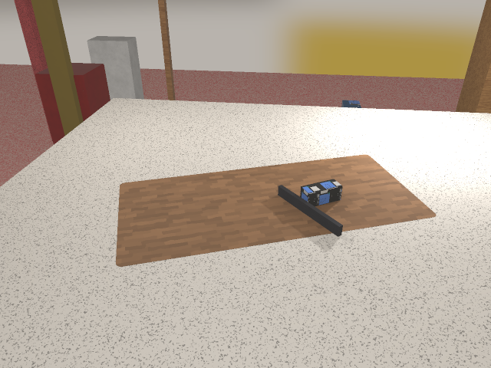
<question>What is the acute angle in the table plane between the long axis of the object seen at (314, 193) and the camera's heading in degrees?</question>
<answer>67</answer>
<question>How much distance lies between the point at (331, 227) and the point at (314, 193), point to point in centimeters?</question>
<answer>9.2</answer>
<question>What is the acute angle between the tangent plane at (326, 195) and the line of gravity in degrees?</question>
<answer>0</answer>
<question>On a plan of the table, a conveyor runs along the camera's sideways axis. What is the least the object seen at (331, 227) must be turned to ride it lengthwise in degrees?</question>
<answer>55</answer>
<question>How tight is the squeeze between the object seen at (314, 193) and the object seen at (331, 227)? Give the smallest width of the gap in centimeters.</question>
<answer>0.8</answer>
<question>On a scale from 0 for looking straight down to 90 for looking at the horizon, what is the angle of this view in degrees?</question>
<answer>59</answer>
